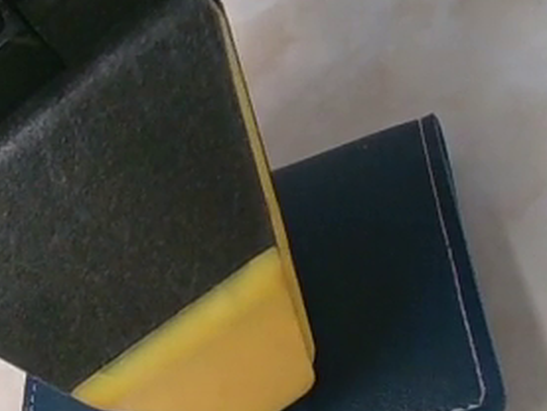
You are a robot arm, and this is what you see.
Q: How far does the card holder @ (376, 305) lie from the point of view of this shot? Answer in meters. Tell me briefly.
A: Looking through the camera, the card holder @ (376, 305) is about 0.150 meters away.
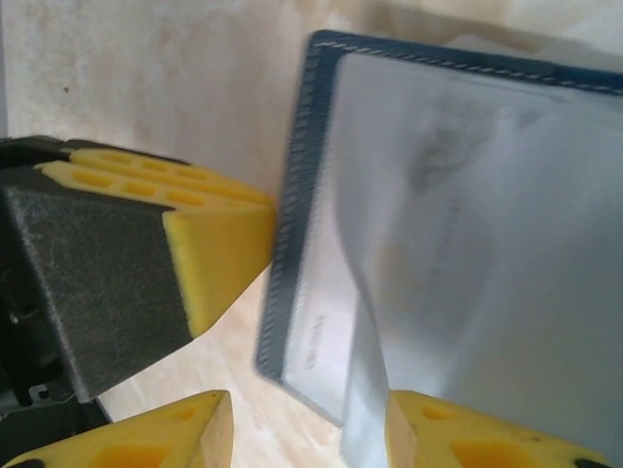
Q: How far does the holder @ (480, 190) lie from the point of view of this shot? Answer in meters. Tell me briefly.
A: Looking through the camera, the holder @ (480, 190) is about 0.093 meters away.
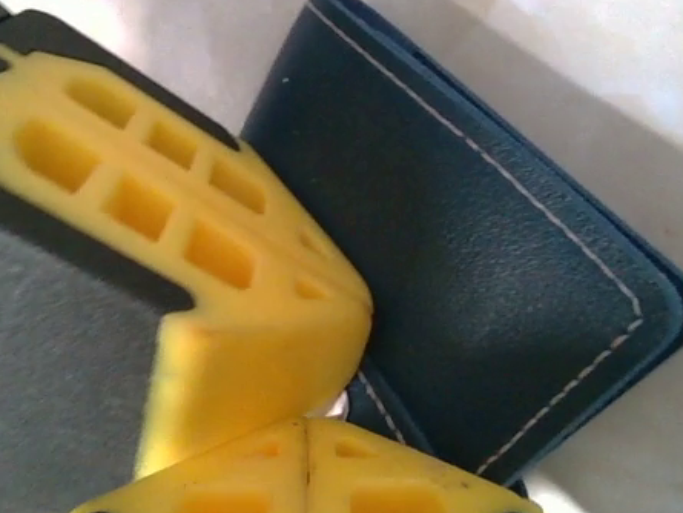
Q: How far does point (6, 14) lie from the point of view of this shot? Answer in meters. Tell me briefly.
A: Looking through the camera, point (6, 14) is about 0.085 meters away.
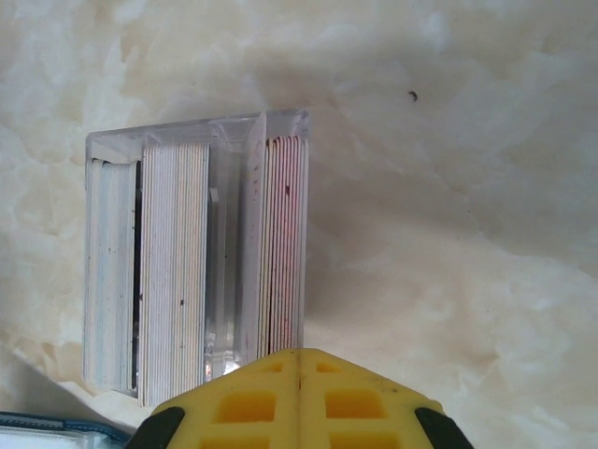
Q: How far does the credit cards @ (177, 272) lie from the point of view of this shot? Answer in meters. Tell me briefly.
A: Looking through the camera, the credit cards @ (177, 272) is about 0.114 meters away.
